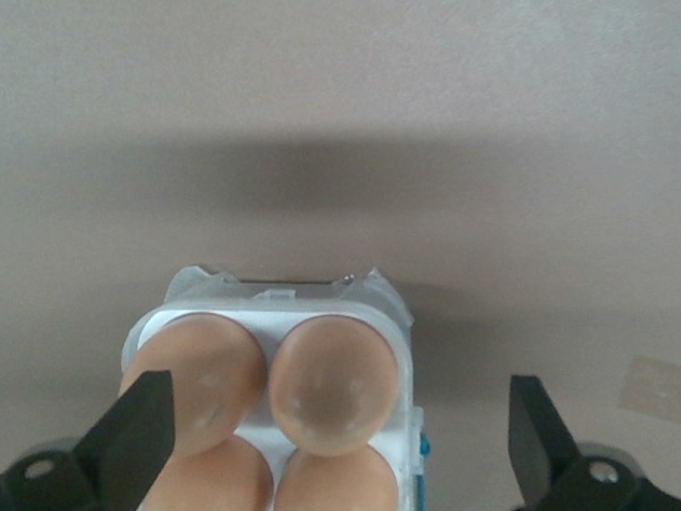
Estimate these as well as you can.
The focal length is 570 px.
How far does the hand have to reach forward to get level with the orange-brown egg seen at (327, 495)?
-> 1.5 centimeters
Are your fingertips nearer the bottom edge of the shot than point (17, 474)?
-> no
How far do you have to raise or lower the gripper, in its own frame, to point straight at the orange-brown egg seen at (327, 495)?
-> down 4.4 centimeters
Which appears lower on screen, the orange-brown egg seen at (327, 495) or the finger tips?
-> the orange-brown egg seen at (327, 495)
